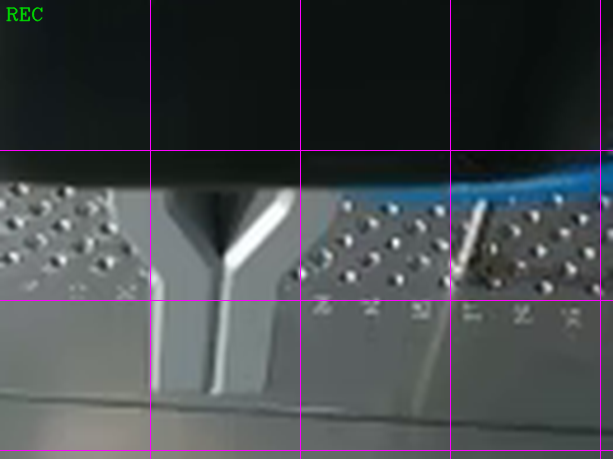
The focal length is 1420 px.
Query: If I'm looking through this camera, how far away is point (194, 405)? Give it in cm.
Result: 53.7cm
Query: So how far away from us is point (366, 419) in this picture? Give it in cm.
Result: 54.7cm
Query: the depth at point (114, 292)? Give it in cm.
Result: 57.3cm
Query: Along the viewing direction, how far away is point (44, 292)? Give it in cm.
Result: 56.9cm
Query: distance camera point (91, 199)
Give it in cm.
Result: 60.6cm
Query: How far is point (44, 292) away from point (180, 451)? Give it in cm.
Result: 9.4cm
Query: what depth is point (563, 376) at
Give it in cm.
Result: 57.2cm
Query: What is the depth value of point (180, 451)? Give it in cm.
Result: 52.4cm
